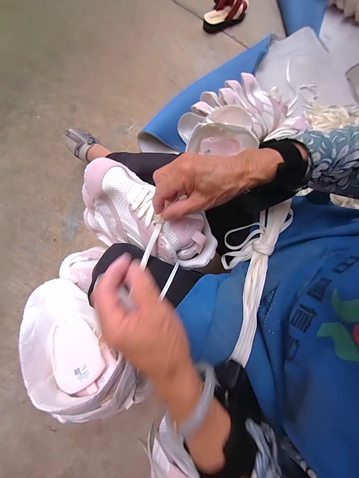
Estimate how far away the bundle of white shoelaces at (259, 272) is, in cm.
35.8
